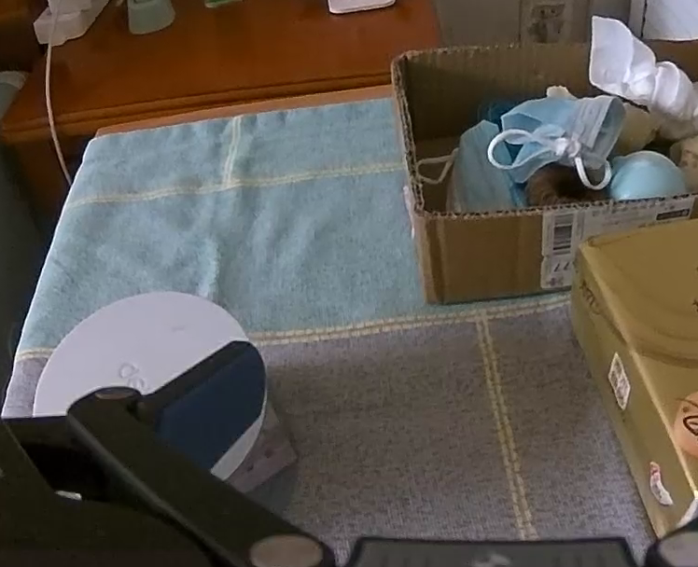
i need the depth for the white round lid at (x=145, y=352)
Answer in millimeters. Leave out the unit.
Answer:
273
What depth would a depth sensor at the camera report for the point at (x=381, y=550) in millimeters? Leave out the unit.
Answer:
65
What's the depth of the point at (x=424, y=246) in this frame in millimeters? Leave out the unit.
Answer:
320
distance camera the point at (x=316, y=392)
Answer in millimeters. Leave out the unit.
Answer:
333
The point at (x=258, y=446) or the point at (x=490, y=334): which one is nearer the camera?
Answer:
point at (x=258, y=446)
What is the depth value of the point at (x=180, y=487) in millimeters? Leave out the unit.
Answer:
79
